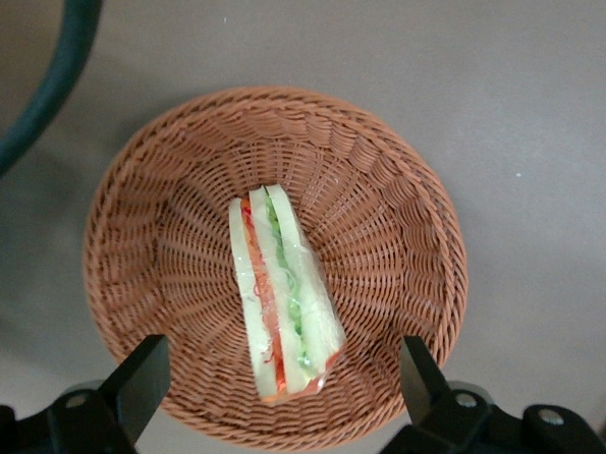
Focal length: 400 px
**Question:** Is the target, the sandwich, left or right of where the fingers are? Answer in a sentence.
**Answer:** I'd say left.

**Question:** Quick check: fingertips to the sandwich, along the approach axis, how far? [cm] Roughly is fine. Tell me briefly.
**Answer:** 11cm.

